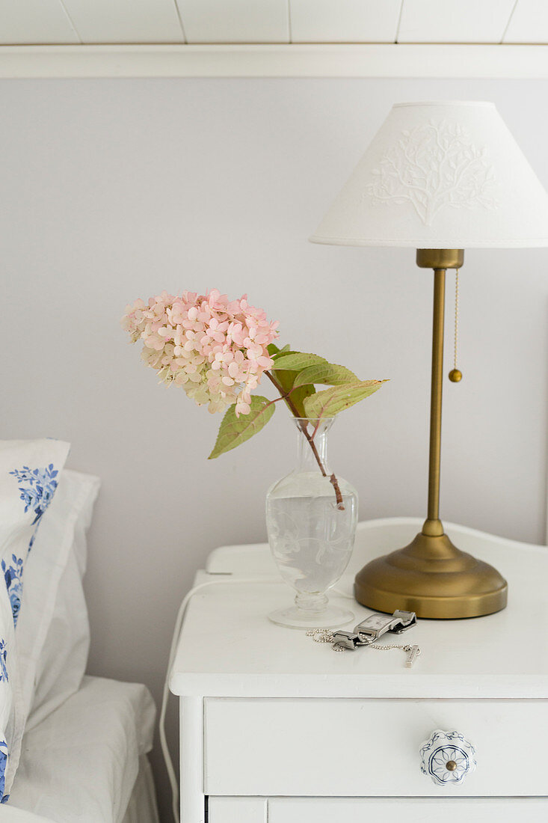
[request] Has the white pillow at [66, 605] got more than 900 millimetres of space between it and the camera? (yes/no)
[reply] yes
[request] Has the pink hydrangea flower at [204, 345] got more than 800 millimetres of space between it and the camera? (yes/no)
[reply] yes
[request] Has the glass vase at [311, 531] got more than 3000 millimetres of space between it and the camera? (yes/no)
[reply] no
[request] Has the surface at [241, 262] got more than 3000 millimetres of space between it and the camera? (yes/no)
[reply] no
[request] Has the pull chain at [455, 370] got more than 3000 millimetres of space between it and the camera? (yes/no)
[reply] no
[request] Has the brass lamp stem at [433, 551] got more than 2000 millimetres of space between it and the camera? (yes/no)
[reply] no
